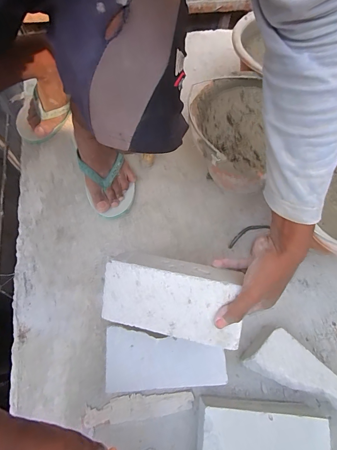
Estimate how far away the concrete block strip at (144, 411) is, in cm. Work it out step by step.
Edge pixels: (83, 416), (194, 398)
True span ≈ 20.0 cm
Apparent span = √((194 − 83)² + (416 − 398)²) = 112 px
Focal length ≈ 290 px
Depth = focal length × true span ÷ apparent span = 290 × 20.0 ÷ 112 = 51.8 cm
